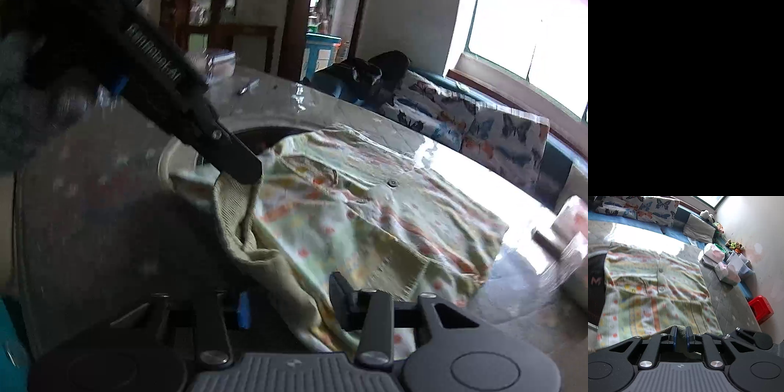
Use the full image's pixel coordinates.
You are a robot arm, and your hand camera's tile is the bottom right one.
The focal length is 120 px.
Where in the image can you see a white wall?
[778, 242]

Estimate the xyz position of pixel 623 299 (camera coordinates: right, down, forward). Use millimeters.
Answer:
(-125, 9, 220)

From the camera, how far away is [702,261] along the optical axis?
58.2 centimetres

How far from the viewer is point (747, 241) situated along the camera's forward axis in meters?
1.864

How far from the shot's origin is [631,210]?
1228mm

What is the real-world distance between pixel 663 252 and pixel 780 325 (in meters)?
1.766

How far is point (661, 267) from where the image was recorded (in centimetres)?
35.8

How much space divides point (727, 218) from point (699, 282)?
8.590 feet

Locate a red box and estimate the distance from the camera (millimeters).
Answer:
(762, 309), 1300 millimeters

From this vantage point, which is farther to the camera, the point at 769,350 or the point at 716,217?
the point at 716,217

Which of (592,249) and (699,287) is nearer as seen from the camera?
(592,249)

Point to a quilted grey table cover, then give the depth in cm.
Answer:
(726,290), 53.1 cm

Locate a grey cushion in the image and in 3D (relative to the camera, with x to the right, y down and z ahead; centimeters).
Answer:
(699, 228), at (24.6, -114.6, 190.4)

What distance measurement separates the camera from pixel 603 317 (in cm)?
17.1

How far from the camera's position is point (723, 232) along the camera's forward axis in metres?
2.242

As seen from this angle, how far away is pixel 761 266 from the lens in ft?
5.366

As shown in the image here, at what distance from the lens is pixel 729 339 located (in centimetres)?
9.0

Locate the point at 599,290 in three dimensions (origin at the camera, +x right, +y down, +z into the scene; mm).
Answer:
(-184, -10, 210)

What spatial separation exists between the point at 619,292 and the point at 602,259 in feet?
0.437

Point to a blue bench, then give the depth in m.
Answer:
(644,226), 1.277 m

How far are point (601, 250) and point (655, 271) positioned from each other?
18.3 cm

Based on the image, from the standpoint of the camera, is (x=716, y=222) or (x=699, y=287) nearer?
(x=699, y=287)
